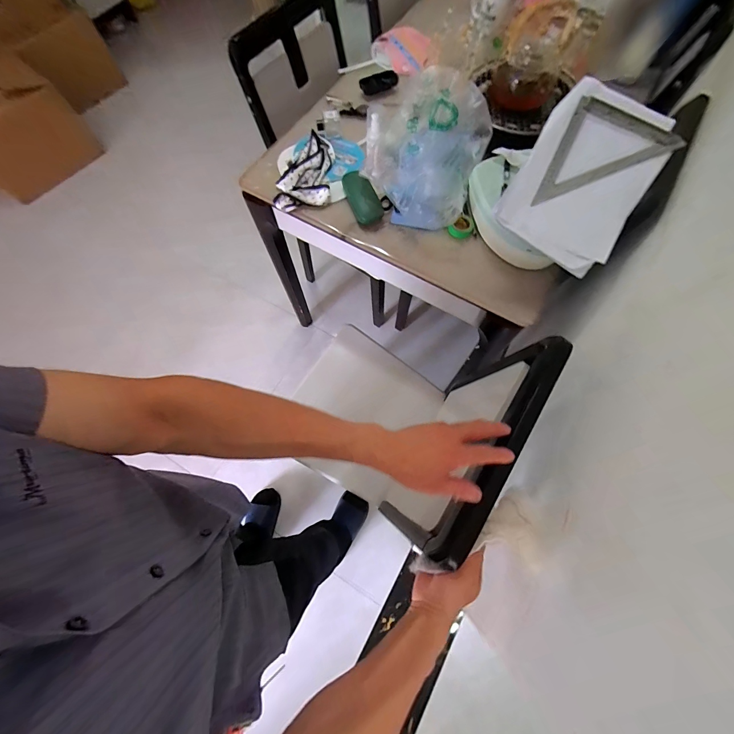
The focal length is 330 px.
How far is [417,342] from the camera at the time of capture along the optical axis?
1582 mm

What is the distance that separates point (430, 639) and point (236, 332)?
1.64m

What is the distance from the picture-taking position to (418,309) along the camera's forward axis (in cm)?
151.7

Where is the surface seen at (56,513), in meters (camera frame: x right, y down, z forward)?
(-0.203, 0.096, 0.215)

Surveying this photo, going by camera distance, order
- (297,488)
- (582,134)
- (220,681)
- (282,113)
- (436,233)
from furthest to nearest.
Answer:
1. (297,488)
2. (282,113)
3. (436,233)
4. (582,134)
5. (220,681)

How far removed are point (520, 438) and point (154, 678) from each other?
1.403ft

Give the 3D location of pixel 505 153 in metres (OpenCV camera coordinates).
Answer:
(0.310, -0.477, 0.736)

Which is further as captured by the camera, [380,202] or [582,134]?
[380,202]

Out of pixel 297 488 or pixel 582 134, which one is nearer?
pixel 582 134

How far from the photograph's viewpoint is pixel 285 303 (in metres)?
1.63

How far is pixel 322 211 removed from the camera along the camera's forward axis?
828mm

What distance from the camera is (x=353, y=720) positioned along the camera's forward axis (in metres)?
0.33

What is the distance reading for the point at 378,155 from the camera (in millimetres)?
717

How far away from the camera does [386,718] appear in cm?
33.2

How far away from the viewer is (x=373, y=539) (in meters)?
1.19

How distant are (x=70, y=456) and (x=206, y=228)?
70.16 inches

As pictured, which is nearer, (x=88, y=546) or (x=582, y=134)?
(x=88, y=546)

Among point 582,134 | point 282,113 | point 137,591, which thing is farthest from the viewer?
point 282,113

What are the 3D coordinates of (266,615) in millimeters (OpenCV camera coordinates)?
(-134, 332, 441)

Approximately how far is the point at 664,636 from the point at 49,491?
0.48 m

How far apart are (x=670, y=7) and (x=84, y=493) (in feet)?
4.97

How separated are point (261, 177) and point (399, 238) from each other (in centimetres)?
38.3

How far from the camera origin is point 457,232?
2.545 feet
